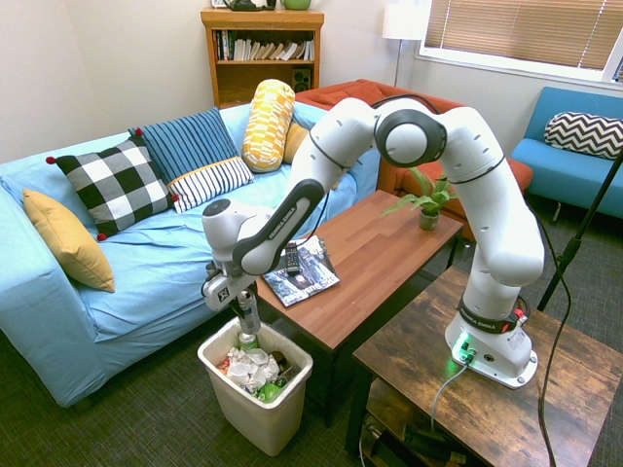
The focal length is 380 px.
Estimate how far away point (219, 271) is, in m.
0.935
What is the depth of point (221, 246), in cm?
88.5
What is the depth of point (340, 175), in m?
0.782
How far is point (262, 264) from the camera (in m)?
0.807
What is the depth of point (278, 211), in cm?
76.7
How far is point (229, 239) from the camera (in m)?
0.879
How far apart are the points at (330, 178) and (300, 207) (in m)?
0.084
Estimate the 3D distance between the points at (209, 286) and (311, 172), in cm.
38.4
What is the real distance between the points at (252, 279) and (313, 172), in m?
0.394
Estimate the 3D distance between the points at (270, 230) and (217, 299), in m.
0.273
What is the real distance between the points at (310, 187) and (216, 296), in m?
0.380
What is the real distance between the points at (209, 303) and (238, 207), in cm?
25.1
